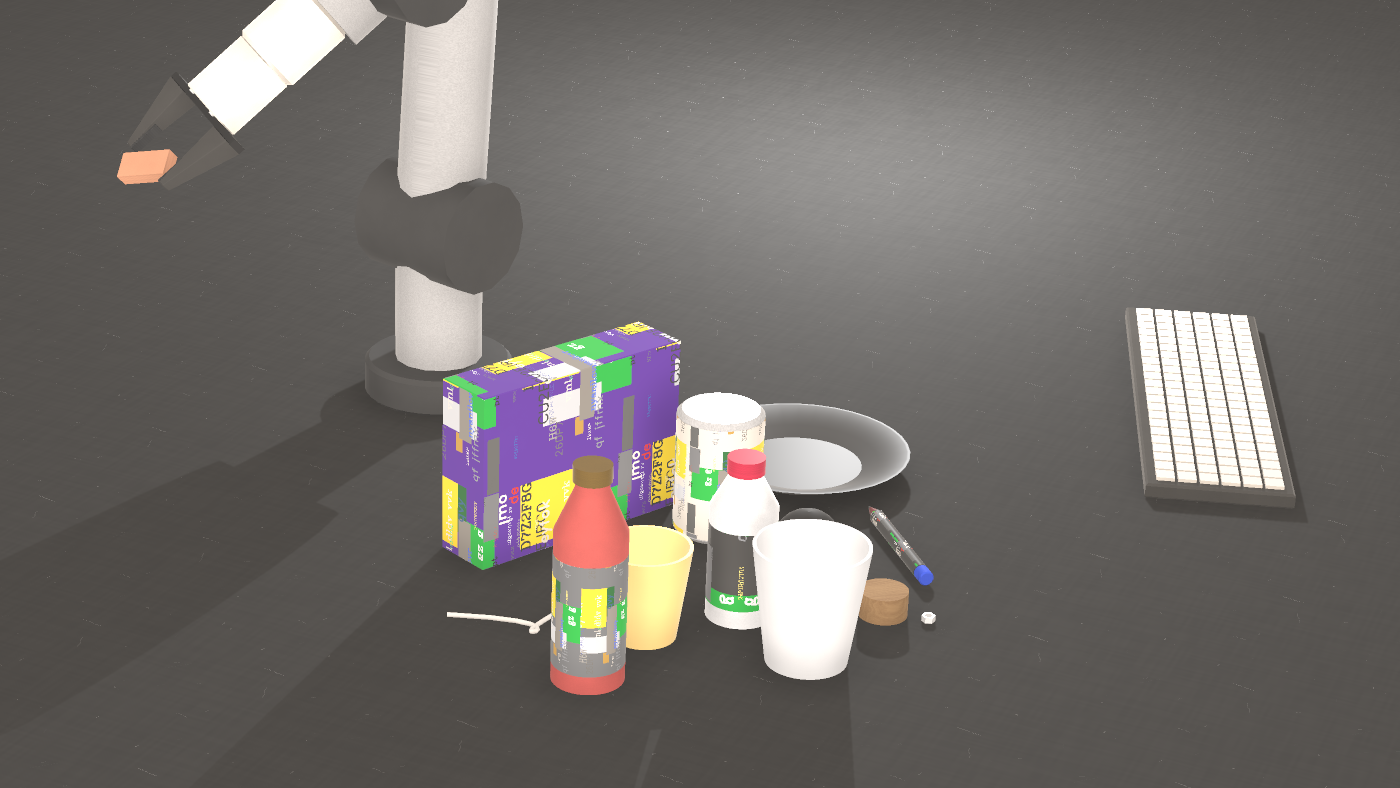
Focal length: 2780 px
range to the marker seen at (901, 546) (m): 2.30
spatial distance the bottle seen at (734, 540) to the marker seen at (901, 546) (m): 0.21
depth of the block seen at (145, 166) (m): 2.23
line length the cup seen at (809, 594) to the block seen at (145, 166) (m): 0.64
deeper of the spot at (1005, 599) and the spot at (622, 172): spot at (622, 172)
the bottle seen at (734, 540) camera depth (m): 2.15
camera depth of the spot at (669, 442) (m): 2.36
